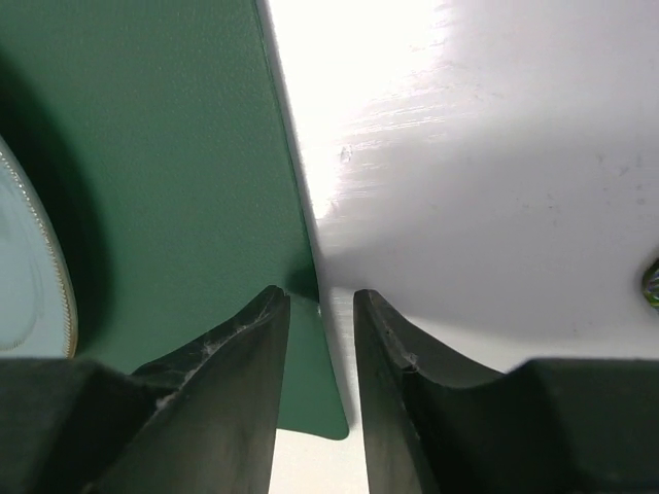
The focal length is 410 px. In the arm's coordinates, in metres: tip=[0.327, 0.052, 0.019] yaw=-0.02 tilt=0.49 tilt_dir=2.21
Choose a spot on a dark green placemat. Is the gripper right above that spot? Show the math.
Dark green placemat: at (140, 118)
Where the gripper would land: (326, 283)
Gap right in the image ≈ -0.072 m
Gap up in the image ≈ 0.058 m
Image right, in the arm's axes = (cos(yaw), sin(yaw)) = (cos(-0.02), sin(-0.02)) = (1.000, -0.020)
Image up, in the arm's axes = (-sin(yaw), cos(yaw)) = (0.020, 1.000)
Move = gap right × image right + gap up × image up = -0.072 × (1.000, -0.020) + 0.058 × (0.020, 1.000) = (-0.071, 0.059) m
Target = tip + move = (0.327, 0.052) + (-0.071, 0.059) = (0.256, 0.111) m
Distance to move = √((-0.071)² + 0.059²) = 0.092 m
Lined up (within 0.02 m)? 0.092 ≥ 0.02, so no
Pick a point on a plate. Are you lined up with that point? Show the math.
Plate: at (37, 304)
Where the gripper would land: (326, 283)
Gap right in the image ≈ -0.148 m
Gap up in the image ≈ -0.035 m
Image right, in the arm's axes = (cos(yaw), sin(yaw)) = (cos(-0.02), sin(-0.02)) = (1.000, -0.020)
Image up, in the arm's axes = (-sin(yaw), cos(yaw)) = (0.020, 1.000)
Move = gap right × image right + gap up × image up = -0.148 × (1.000, -0.020) + (-0.035) × (0.020, 1.000) = (-0.149, -0.032) m
Target = tip + move = (0.327, 0.052) + (-0.149, -0.032) = (0.178, 0.020) m
Distance to move = √((-0.149)² + (-0.032)²) = 0.152 m
Lined up (within 0.02 m)? 0.152 ≥ 0.02, so no
